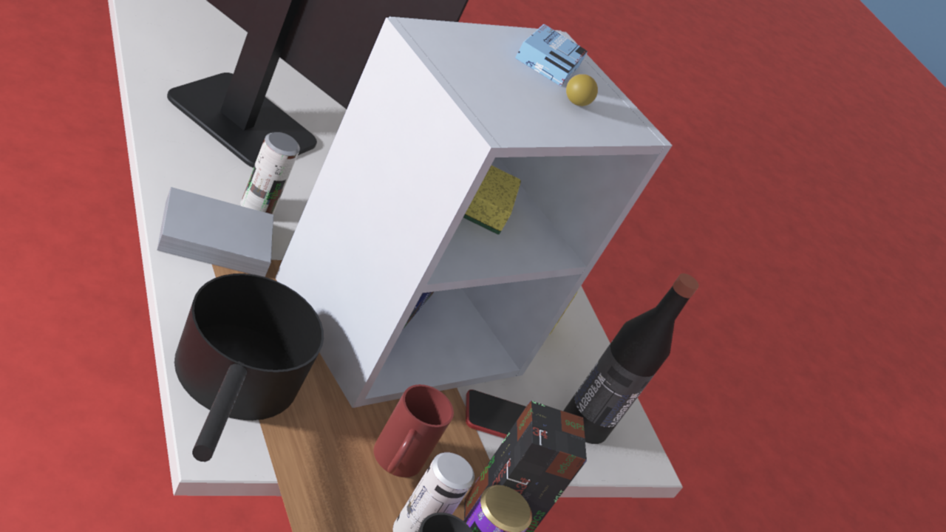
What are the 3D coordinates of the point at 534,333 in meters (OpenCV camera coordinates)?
(0.091, 0.099, 1.630)

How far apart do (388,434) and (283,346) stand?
0.205 meters

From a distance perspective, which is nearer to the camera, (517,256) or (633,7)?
(517,256)

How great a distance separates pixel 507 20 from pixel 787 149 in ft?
4.075

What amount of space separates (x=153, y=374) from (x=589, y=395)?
3.370ft

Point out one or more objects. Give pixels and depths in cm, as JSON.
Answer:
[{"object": "sponge", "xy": [494, 200], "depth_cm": 148.9}]

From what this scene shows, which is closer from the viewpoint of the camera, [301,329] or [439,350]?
[301,329]

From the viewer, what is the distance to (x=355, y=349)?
4.797ft

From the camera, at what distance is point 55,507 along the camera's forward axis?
191.5 cm

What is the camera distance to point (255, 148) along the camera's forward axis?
1807mm

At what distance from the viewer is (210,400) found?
1365 millimetres

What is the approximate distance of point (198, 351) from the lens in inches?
52.77

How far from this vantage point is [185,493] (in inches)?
51.13

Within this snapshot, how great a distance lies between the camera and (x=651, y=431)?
1.708m

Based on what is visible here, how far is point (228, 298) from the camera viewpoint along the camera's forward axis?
4.777ft

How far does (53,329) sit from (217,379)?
100.8 centimetres

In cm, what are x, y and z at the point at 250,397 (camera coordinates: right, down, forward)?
(-27.3, 16.1, 135.7)

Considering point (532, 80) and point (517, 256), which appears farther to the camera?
point (517, 256)
